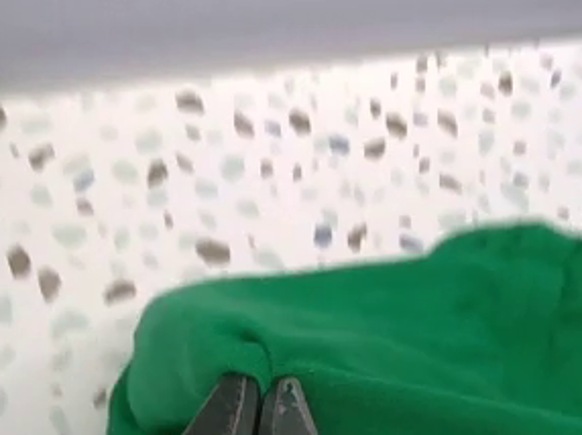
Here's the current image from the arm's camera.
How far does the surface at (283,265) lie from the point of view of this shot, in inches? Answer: about 19.0in
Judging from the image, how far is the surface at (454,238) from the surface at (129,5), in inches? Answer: about 10.7in
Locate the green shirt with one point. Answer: (458,356)
